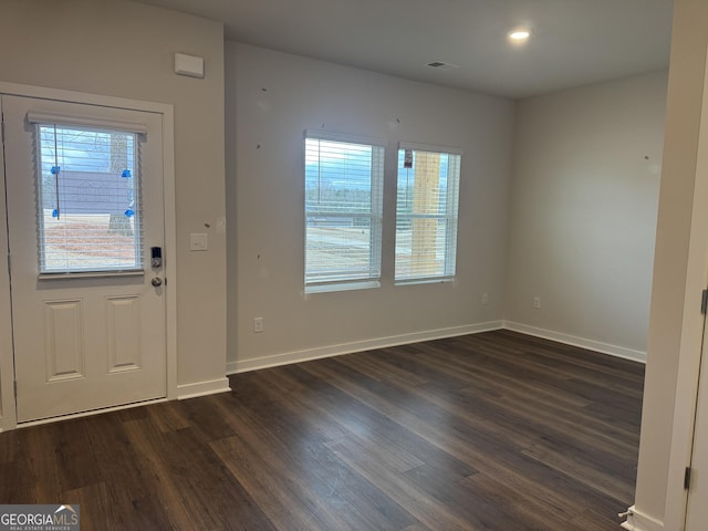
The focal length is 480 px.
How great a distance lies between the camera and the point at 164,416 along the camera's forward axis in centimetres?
322

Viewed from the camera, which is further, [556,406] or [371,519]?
[556,406]

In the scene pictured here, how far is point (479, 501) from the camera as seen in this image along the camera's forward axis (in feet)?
7.63

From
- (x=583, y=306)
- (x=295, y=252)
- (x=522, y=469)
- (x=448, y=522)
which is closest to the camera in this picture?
(x=448, y=522)

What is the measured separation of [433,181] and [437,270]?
97 centimetres

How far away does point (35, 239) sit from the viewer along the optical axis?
9.68ft

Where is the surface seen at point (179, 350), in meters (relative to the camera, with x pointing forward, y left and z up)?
(3.51, 1.27, -0.62)

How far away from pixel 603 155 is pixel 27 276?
505cm

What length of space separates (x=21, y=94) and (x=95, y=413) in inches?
80.6

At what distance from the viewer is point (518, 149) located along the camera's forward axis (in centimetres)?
572

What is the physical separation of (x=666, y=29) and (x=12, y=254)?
14.9 feet

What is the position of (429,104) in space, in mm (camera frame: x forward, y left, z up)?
(5027, -792, 1683)

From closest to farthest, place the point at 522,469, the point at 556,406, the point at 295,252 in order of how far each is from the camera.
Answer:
1. the point at 522,469
2. the point at 556,406
3. the point at 295,252

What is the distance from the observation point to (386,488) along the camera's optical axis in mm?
2418

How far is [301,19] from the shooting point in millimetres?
3346

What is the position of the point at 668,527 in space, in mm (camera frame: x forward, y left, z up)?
(2004, -1312, -1090)

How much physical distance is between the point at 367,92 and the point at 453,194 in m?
1.51

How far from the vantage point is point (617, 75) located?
4.56m

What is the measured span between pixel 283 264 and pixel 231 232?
0.55m

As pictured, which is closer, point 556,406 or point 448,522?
point 448,522

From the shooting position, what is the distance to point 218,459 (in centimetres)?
266

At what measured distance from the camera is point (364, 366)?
433 centimetres

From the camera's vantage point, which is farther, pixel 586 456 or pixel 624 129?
pixel 624 129
